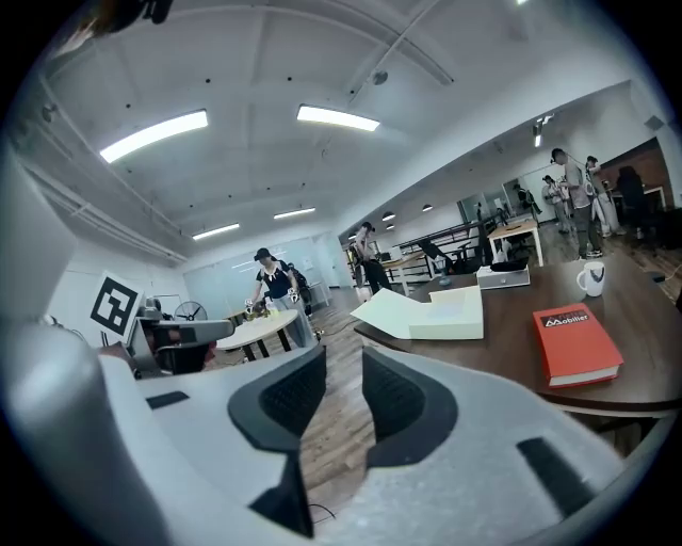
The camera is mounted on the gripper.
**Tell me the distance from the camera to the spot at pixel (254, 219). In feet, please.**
15.7 feet

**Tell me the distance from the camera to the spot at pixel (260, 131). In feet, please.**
7.2 feet

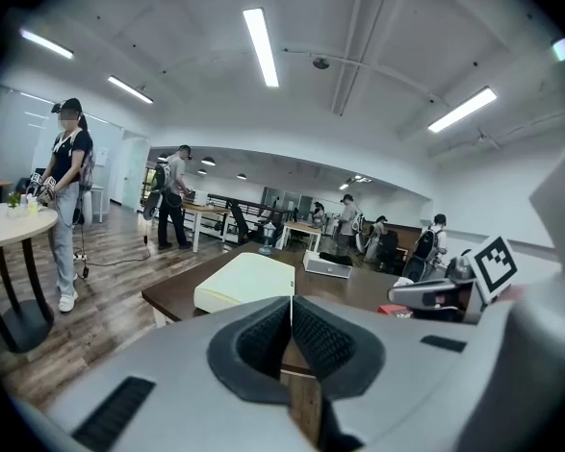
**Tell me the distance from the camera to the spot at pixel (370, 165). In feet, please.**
8.6 feet

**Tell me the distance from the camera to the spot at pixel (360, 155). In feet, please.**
8.6 feet

